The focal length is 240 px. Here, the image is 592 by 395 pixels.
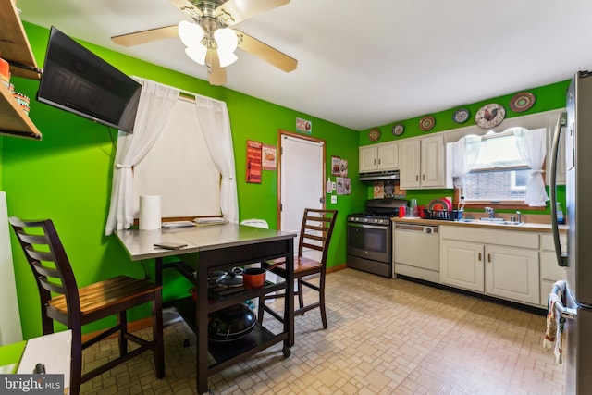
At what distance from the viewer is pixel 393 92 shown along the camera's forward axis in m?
2.91

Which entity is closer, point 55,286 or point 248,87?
point 55,286

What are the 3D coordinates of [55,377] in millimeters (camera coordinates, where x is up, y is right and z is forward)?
(-528, -703, 688)

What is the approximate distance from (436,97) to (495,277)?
7.47 feet

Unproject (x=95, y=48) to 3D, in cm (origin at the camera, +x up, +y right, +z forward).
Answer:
(129, -173, 203)

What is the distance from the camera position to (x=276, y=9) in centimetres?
164

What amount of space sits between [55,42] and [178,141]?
1.14 meters

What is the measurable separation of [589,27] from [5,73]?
11.9ft

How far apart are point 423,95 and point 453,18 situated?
54.7 inches

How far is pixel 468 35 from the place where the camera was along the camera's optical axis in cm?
188

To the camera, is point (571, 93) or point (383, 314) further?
point (383, 314)

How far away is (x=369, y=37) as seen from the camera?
1.92 m

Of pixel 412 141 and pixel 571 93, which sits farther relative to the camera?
pixel 412 141

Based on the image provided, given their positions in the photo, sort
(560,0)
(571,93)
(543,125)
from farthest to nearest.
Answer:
(543,125), (560,0), (571,93)

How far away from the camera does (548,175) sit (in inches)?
105

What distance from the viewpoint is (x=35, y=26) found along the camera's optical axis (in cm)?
179

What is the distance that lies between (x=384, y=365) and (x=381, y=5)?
2.53m

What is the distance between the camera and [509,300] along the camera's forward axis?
8.51 ft

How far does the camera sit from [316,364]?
1.73 meters

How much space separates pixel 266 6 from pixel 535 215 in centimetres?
358

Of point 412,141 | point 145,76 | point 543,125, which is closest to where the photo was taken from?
point 145,76

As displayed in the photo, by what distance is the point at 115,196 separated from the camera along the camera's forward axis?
2039 mm

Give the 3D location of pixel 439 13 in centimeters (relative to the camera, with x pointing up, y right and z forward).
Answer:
(130, 101, 166)
